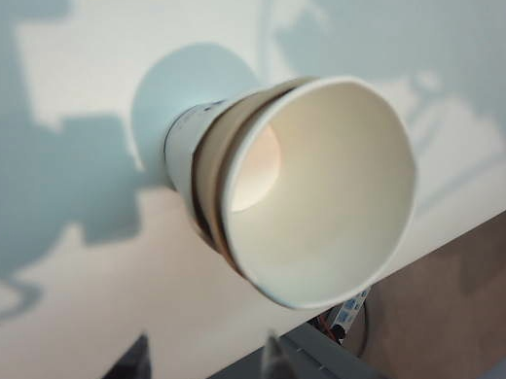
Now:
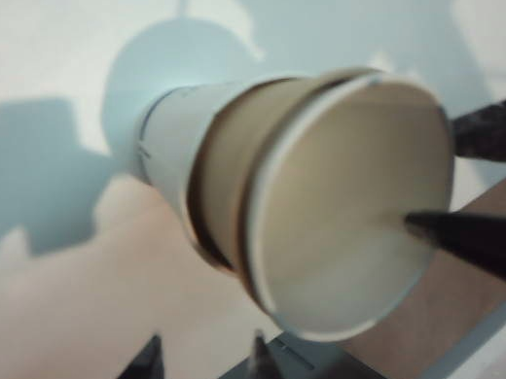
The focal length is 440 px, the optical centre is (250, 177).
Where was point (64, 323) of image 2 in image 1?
[111, 307]
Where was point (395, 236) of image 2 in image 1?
moved
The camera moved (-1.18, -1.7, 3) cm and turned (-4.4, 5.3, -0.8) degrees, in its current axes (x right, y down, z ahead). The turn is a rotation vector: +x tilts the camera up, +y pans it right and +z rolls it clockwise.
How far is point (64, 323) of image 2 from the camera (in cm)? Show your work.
In image 1: (111, 307)
Lens distortion: small
Without the rotation = (111, 307) rotated by (4.4, -5.3, 0.8) degrees = (66, 273)
Disparity in y = 273 − 323 = -50 px
Pixels from centre = 273 − 177 = 96 px
Depth = (focal length × move down − pixels from centre × move ahead) ÷ disparity = (440 × (-1.7) − 96 × 3) ÷ (-50) = (-748 − 288) ÷ (-50) = -1036 ÷ (-50) = 20.7 cm
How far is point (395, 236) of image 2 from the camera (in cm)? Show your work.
In image 1: it moved, so can't triangulate
Depth ≈ 13.9 cm
